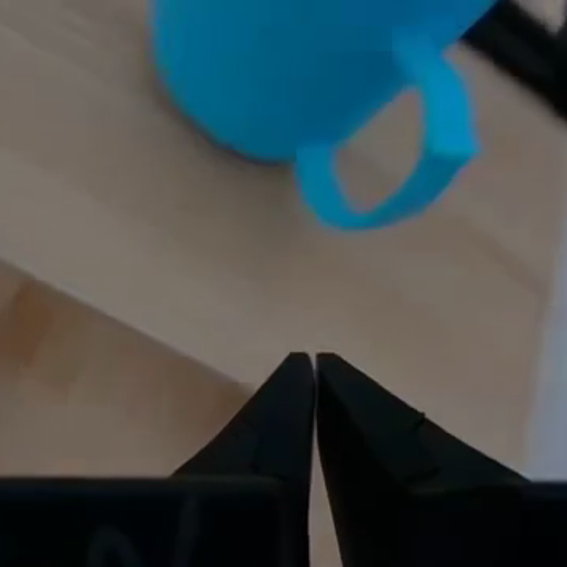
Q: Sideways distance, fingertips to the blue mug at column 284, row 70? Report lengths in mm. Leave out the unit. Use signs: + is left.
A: 6
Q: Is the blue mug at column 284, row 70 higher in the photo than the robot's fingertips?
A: yes
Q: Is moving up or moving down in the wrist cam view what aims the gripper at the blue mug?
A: up
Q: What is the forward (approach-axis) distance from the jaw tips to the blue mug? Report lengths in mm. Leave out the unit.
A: 57
